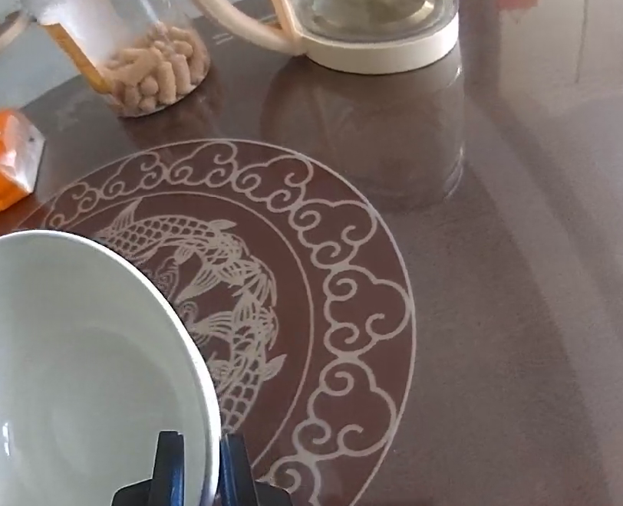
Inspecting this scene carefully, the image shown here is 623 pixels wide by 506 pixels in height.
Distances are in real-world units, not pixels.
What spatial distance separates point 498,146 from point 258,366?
211mm

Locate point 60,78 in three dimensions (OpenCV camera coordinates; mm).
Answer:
(-912, -715, 1564)

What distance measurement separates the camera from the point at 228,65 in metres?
0.40

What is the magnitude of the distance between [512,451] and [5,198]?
1.394 ft

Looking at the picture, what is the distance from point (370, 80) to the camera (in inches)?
13.83

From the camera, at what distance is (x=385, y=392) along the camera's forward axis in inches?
8.93

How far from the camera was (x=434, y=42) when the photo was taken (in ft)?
1.10

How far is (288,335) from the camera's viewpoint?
0.25 metres

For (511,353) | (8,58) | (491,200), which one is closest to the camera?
(511,353)

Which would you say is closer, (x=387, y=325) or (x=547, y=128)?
(x=387, y=325)

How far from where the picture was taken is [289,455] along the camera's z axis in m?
0.22

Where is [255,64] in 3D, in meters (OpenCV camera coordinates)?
(-0.041, -0.167, 0.392)

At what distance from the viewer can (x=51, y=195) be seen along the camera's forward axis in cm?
36.2

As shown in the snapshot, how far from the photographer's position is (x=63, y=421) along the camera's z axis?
5.64 inches

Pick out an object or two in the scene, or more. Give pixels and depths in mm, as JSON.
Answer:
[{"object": "white bowl", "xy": [59, 385], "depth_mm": 143}]

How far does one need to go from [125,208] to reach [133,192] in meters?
0.02

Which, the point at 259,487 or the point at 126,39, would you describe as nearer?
the point at 259,487

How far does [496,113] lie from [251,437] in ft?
0.88
